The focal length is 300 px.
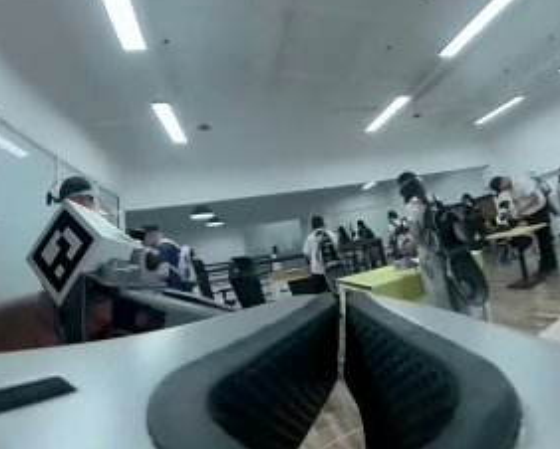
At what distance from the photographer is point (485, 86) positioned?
446.5cm

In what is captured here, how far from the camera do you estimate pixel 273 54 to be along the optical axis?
3663mm

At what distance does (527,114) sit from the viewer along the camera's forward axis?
15.265 ft

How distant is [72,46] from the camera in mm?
2941

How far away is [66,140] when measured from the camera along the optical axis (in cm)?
347.8

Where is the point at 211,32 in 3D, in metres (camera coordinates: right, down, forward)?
(-0.918, -2.242, 3.158)

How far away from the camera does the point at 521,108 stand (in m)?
4.753

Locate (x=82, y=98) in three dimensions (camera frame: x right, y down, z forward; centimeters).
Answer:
(-299.8, -167.2, 391.5)

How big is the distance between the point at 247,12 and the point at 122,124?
10.457 ft

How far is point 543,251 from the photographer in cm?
324.8

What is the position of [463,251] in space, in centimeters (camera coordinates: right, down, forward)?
(137.6, 26.3, 206.1)

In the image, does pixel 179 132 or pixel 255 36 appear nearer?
pixel 255 36

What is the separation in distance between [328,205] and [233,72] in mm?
3212

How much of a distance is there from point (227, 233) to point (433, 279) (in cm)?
462.8

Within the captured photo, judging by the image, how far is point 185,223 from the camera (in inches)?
243.76

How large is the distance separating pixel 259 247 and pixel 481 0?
554.5cm

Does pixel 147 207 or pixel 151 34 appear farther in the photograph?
pixel 147 207

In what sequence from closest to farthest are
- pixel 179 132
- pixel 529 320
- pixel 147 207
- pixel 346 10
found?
1. pixel 529 320
2. pixel 346 10
3. pixel 179 132
4. pixel 147 207

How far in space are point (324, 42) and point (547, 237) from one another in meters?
4.117

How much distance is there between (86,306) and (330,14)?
3814 millimetres

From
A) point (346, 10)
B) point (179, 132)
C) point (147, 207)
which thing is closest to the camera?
point (346, 10)

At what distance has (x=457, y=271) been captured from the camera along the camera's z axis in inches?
80.73
